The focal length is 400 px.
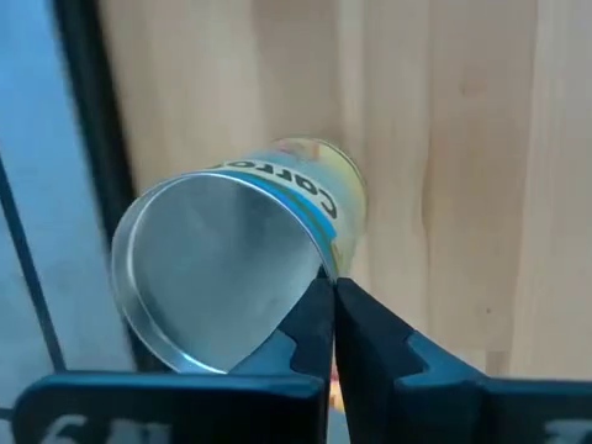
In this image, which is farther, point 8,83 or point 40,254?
point 40,254

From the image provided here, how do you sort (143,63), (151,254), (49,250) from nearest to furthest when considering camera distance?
(151,254) → (143,63) → (49,250)

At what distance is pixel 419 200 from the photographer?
0.227 meters

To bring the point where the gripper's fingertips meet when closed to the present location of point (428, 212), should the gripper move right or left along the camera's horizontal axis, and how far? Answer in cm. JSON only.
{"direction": "right", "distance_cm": 6.6}

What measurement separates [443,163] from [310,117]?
78mm

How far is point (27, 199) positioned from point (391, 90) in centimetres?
28.0

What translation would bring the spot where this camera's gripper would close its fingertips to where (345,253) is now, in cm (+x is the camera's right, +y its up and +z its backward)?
(0.7, 1.0, -2.1)

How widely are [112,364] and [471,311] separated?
11.12 inches

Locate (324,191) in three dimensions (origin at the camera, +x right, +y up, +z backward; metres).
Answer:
(0.010, 0.010, -0.139)

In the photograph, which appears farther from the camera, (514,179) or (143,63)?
(143,63)

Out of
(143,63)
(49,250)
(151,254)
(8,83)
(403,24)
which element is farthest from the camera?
(49,250)

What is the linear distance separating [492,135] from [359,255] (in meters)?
0.099

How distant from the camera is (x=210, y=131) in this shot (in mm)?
251

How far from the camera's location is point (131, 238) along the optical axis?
12.8cm

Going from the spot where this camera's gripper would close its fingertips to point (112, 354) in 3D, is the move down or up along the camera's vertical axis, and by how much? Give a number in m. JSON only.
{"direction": "down", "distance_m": 0.090}

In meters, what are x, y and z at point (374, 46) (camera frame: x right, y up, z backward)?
(0.041, 0.092, -0.211)

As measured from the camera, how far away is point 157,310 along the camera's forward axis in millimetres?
135

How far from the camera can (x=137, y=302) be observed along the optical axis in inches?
5.23

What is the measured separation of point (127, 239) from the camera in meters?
0.127

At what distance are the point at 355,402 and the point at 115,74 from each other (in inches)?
10.08

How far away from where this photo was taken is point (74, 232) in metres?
0.302

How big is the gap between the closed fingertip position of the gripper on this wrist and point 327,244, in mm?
14

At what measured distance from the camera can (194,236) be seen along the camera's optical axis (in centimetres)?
13.4

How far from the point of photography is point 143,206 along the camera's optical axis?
0.126 meters

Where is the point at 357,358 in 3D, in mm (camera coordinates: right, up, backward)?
(12, -27, -78)

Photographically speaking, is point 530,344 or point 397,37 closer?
point 397,37

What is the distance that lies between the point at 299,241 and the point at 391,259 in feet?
0.408
